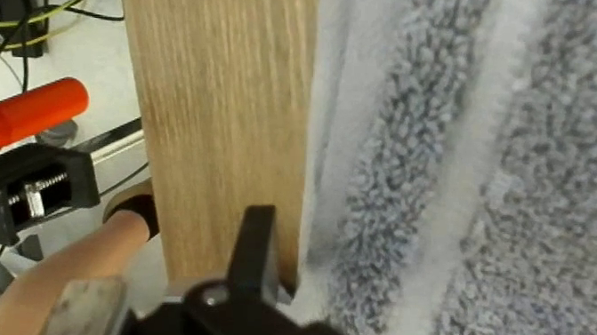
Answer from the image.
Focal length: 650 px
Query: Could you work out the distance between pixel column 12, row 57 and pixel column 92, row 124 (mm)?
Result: 184
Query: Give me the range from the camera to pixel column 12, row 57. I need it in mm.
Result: 1201
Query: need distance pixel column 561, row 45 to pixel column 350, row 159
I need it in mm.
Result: 61
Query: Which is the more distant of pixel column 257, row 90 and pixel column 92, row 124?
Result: pixel column 92, row 124
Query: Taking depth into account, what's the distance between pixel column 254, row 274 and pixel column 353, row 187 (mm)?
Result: 52
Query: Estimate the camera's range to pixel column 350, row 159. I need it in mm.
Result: 169
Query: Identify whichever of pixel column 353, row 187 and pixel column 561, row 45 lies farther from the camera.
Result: pixel column 353, row 187
